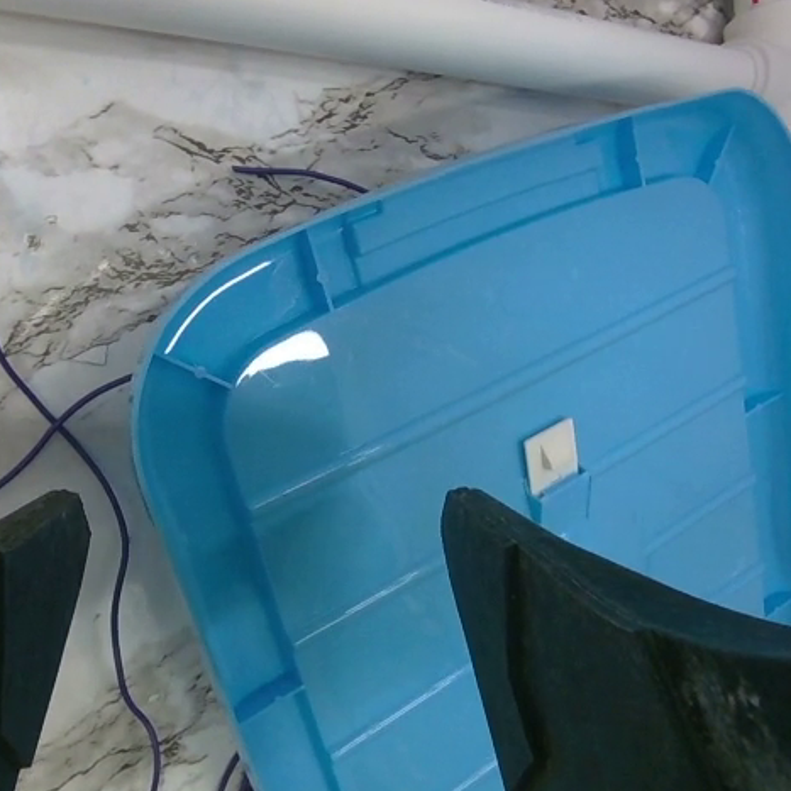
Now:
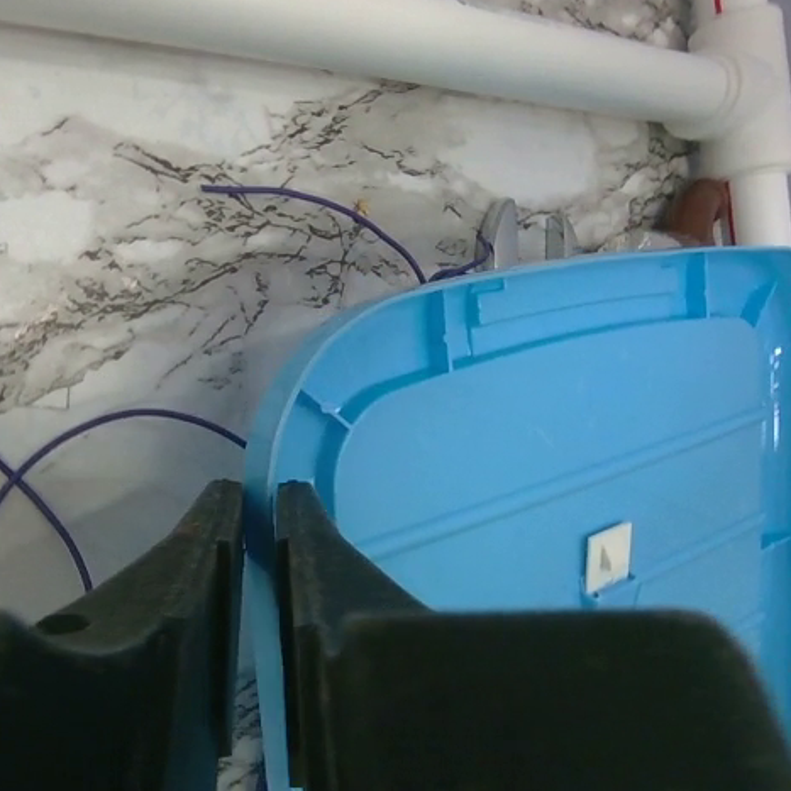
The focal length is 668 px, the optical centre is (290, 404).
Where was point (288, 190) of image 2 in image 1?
[314, 172]
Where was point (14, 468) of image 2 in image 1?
[56, 415]
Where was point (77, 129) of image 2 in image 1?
[121, 113]
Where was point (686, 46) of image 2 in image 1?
[722, 35]
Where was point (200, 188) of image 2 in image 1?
[232, 169]
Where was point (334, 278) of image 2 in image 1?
hidden
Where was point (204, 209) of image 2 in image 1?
[234, 187]
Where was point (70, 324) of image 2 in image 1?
[109, 289]
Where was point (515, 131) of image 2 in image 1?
[540, 118]
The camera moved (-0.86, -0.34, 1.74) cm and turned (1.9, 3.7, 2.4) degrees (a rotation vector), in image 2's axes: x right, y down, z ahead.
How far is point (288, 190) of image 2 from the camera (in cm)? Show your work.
In image 1: (314, 172)
Lens distortion: small
Corrected for the turn = (314, 172) rotated by (-1.9, -3.7, -2.4) degrees = (262, 197)
Shift in x = 262 - 288 = -26 px
Pixels from centre = 262 - 290 = -28 px
Depth = (focal length × move right - pixels from centre × move ahead) / shift = (668 × (-0.86) - (-28) × 1.74) / (-26) = (-574.48 - (-48.72)) / (-26) = -525.76 / (-26) = 20.2 cm
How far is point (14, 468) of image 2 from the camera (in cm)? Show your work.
In image 1: (56, 415)
Lens distortion: small
Corrected for the turn = (56, 415) rotated by (-1.9, -3.7, -2.4) degrees = (7, 449)
Shift in y = 449 - 468 = -19 px
Pixels from centre = 449 - 404 = 45 px
Depth = (focal length × move down - pixels from centre × move ahead) / shift = (668 × (-0.34) - 45 × 1.74) / (-19) = (-227.12 - 78.3) / (-19) = -305.42 / (-19) = 16.1 cm
